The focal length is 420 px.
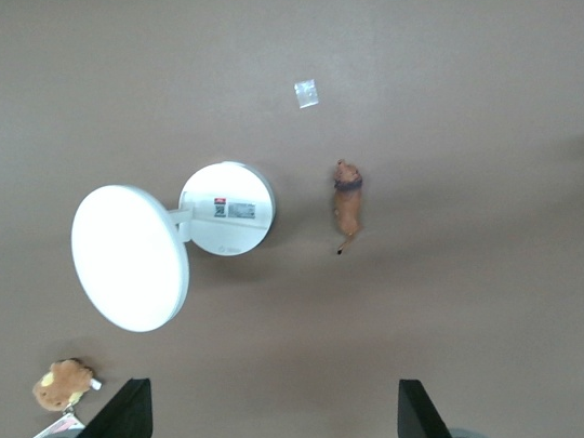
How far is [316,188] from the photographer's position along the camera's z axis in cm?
54.7

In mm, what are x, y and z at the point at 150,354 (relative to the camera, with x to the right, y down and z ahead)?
(-207, 199, 614)

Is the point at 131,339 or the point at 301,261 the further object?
the point at 131,339

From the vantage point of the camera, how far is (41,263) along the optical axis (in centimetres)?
59.4

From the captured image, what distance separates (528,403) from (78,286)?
0.672 meters

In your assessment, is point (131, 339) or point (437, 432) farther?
point (131, 339)

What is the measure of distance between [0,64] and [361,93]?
457 millimetres

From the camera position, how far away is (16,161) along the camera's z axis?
1.855 feet

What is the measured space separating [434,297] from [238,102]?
1.205 ft

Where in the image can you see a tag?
(58,428)

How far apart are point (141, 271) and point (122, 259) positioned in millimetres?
19

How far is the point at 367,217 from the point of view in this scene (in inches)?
21.67

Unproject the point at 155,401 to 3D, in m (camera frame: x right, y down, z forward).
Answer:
(-0.207, 0.277, 0.630)

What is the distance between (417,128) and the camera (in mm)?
523

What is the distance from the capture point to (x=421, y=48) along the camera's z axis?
503mm

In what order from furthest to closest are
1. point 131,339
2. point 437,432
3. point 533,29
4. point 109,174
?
point 131,339 → point 109,174 → point 533,29 → point 437,432

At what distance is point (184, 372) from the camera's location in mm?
616

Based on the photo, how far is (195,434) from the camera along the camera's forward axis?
0.637 meters
